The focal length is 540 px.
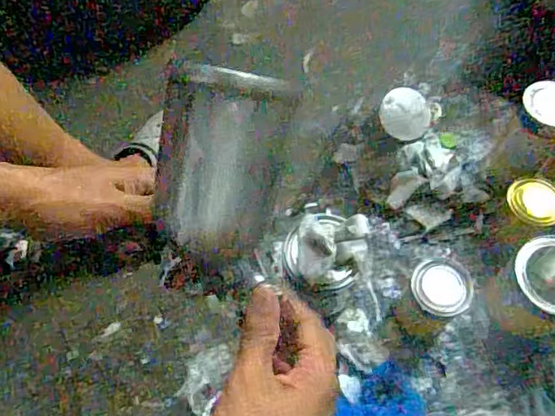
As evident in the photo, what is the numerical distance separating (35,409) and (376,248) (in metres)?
0.528

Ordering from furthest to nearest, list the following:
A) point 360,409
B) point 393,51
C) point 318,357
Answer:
point 393,51 → point 360,409 → point 318,357

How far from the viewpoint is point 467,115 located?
3.041 ft

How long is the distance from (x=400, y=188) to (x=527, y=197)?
185mm

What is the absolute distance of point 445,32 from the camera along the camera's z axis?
37.15 inches

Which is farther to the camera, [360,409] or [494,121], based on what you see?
[494,121]

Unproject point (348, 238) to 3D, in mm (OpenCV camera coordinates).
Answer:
(90, 39, 686)

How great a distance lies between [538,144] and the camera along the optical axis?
797 millimetres

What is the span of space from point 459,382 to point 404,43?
584 millimetres

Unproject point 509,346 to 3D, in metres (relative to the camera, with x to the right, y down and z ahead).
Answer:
(0.325, 0.194, 0.766)

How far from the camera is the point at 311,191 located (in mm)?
871

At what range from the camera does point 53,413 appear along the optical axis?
0.721m

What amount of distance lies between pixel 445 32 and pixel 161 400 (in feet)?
2.466

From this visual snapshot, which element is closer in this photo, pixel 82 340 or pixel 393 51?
pixel 82 340

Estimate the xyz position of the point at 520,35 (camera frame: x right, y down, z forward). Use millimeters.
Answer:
(394, -280, 883)

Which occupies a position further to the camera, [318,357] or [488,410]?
[488,410]

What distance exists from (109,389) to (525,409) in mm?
558

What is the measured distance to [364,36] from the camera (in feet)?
3.339

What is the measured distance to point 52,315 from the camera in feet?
2.496

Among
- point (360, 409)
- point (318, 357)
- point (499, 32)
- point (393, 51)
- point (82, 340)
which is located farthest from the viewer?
point (393, 51)

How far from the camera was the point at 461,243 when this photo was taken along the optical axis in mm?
818

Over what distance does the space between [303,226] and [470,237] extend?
0.284m

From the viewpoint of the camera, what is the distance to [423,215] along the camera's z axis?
32.93 inches
